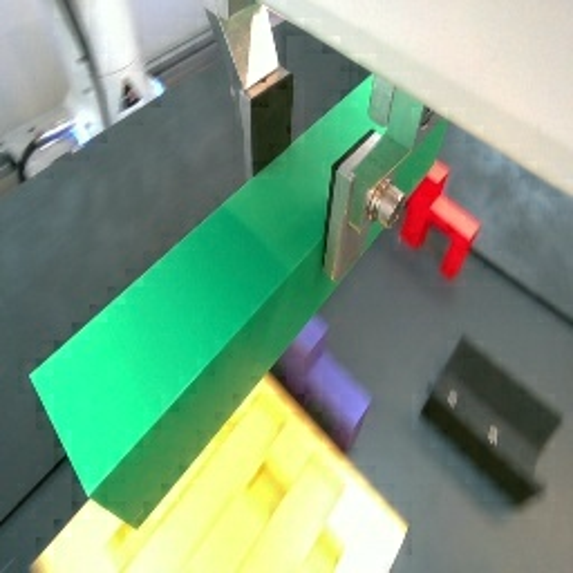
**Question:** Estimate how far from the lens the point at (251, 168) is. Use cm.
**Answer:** About 15.9 centimetres from the camera.

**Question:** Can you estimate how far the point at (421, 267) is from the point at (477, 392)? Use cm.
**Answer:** Roughly 16.1 centimetres.

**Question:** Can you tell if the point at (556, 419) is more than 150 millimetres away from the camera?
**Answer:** Yes

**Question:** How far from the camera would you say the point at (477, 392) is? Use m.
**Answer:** 0.419 metres or so.

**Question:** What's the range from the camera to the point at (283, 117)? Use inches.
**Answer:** I'd say 6.1 inches.

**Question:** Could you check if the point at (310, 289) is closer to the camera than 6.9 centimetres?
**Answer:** No

